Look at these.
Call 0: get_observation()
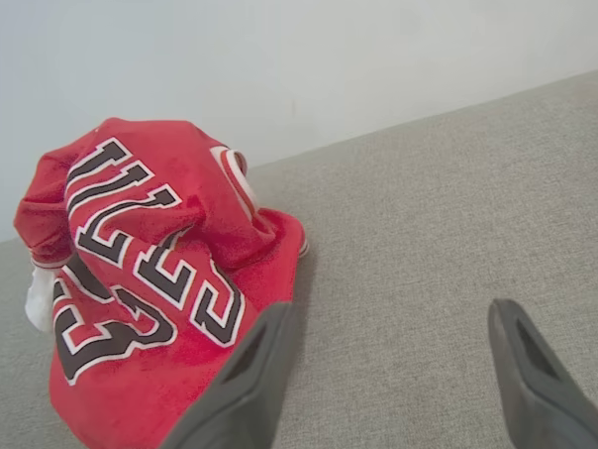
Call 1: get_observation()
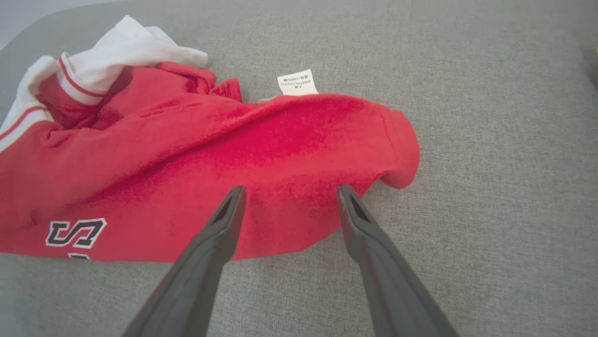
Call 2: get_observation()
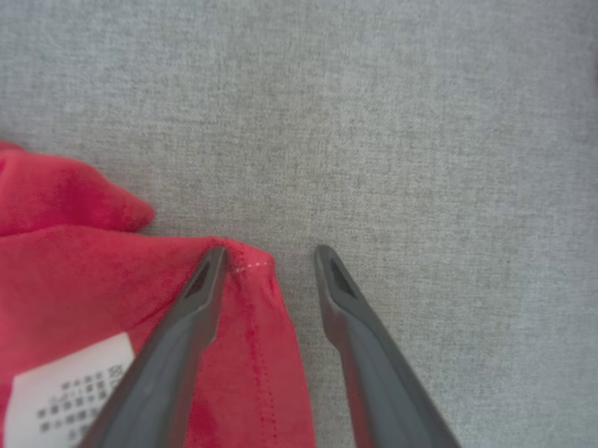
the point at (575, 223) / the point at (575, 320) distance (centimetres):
3.8
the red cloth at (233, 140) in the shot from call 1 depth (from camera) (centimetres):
15.3
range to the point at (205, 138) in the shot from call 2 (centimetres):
9.9
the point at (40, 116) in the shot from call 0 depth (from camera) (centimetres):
71.1
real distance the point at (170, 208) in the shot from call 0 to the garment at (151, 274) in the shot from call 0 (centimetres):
4.1
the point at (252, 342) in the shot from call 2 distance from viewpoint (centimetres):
10.0
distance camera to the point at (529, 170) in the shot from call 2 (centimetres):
11.2
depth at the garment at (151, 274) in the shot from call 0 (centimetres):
24.3
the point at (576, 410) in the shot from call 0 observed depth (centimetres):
6.6
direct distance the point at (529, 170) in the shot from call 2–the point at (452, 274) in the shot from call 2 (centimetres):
4.6
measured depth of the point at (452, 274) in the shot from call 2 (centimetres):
11.0
